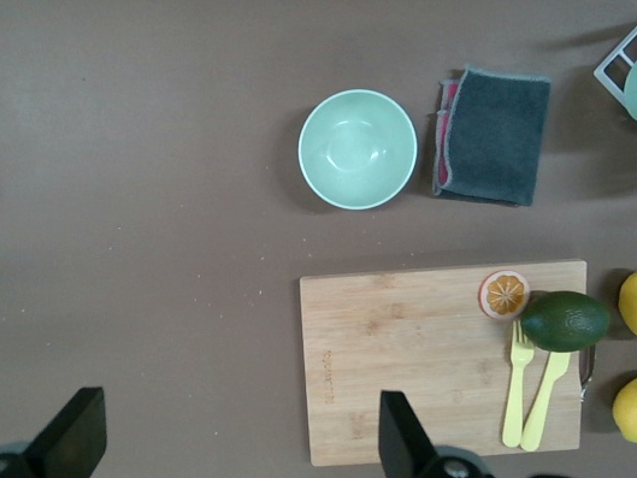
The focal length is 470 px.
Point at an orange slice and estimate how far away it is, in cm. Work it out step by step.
Position in the image: (503, 296)
Endpoints: (479, 294), (529, 294)
Size in pixels = 529 − 479 = 50 px
True size ≈ 5.7 cm
Depth = focal length × true size / size in pixels = 470 × 5.7 / 50 = 53.6 cm
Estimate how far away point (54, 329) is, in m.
0.562
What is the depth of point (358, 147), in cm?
51.2
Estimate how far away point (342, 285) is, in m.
0.536
